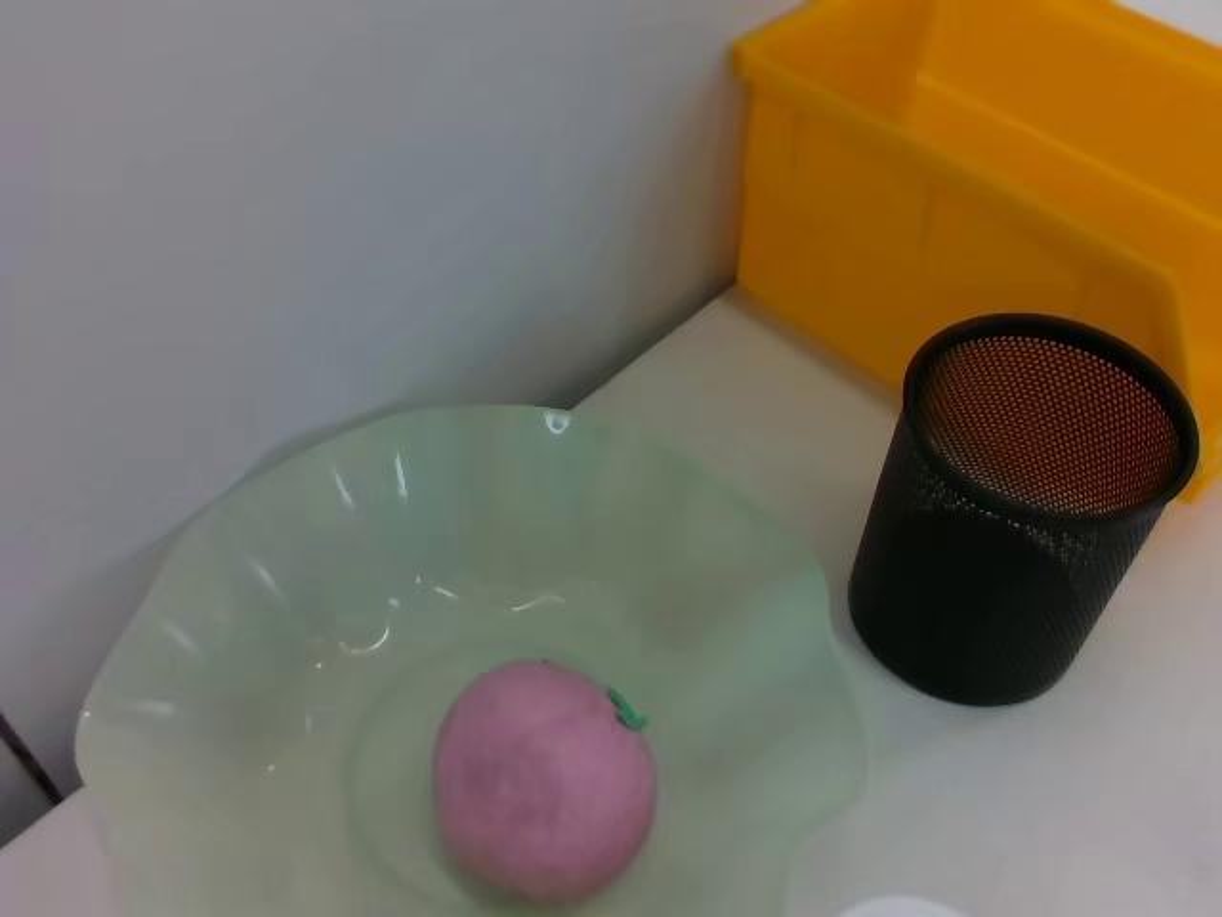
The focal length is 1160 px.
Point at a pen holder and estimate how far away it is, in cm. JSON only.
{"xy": [1012, 518], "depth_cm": 31.8}
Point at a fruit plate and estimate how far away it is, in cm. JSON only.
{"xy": [289, 554], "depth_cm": 37.6}
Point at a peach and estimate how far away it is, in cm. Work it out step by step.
Position in the image: (543, 780)
Edges: (440, 730), (646, 834)
Size in pixels = sqrt((646 - 440)**2 + (834 - 730)**2) = 231 px
Actual size ~ 6.4 cm
Distance from the camera = focal length * actual size / size in pixels = 1160 * 6.4 / 231 = 32.1 cm
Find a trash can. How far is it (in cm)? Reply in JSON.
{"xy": [955, 172], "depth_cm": 39.2}
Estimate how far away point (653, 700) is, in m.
0.384
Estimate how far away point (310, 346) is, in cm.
36.9
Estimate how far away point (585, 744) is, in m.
0.315
